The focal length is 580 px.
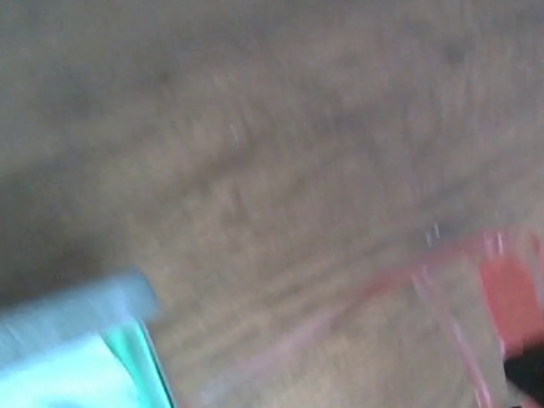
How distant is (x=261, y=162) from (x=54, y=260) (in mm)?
113

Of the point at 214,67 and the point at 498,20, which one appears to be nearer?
the point at 214,67

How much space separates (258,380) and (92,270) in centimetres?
9.7

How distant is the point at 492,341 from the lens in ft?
1.118

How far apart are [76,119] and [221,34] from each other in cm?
9.0

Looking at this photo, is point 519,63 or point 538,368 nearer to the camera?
point 538,368

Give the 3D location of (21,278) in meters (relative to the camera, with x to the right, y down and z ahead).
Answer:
(-0.112, 0.034, 0.276)

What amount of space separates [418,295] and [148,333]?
0.506ft

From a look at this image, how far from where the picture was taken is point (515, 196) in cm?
36.7

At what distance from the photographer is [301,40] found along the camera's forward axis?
343mm

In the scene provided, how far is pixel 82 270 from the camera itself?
284mm

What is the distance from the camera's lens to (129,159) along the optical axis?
0.987ft

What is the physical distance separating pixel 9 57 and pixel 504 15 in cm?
30.8

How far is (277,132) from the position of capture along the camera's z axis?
32.7cm

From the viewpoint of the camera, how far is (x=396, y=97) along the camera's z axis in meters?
0.354

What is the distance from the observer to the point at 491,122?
372mm

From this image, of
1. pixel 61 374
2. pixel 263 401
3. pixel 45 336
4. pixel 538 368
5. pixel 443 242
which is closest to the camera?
pixel 45 336

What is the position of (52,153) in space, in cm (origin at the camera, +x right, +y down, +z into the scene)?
(-10.2, -2.3, 29.1)

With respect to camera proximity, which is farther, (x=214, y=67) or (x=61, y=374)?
(x=214, y=67)

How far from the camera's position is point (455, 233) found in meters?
0.348

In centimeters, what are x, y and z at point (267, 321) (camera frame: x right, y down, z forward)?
(-0.2, 6.1, 30.4)

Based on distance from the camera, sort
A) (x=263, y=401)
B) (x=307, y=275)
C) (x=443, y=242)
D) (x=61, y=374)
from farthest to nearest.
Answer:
(x=443, y=242) → (x=307, y=275) → (x=263, y=401) → (x=61, y=374)

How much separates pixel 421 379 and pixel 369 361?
35 mm
